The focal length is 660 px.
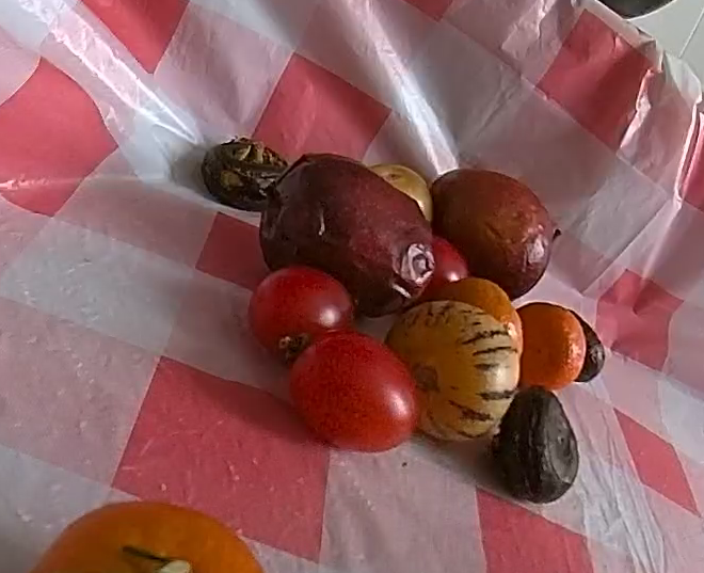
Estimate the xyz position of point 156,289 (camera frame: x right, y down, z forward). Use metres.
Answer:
(-0.066, 0.000, 0.218)

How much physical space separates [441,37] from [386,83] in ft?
0.126

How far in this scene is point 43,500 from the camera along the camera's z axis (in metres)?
0.130

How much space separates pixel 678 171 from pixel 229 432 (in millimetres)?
293

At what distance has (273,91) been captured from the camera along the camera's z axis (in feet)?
1.055

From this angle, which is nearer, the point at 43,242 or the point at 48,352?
the point at 48,352

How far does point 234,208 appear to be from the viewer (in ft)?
0.972

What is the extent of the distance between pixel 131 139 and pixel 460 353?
16.6 cm

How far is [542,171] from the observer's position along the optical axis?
348mm

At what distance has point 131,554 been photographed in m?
0.087

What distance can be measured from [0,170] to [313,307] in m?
0.125

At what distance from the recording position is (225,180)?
0.953 feet

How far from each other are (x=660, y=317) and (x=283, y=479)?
1.024 ft

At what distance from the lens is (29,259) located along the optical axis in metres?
0.199

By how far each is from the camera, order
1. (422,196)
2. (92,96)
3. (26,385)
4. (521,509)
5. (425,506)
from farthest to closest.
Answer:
(422,196) → (92,96) → (521,509) → (425,506) → (26,385)

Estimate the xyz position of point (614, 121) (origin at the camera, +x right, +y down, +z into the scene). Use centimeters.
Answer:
(14.4, -9.3, 32.6)

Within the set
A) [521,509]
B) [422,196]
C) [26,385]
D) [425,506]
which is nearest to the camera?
[26,385]

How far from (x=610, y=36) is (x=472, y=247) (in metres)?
0.143

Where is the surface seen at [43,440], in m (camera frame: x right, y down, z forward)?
(-0.075, 0.036, 0.144)

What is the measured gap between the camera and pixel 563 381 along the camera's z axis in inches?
10.99

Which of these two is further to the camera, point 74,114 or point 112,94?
point 112,94

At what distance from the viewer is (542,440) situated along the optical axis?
8.38 inches
